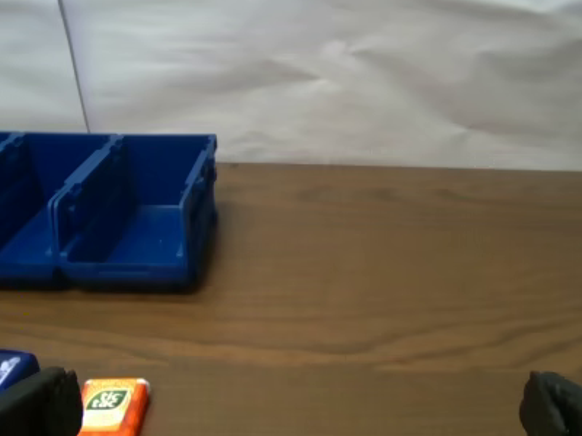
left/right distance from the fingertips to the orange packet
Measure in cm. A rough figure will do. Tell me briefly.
Estimate: 11 centimetres left.

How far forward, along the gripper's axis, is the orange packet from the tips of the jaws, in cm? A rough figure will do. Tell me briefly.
Around 12 centimetres to go.

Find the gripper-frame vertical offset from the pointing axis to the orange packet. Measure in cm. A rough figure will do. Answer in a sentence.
Move 14 centimetres down.

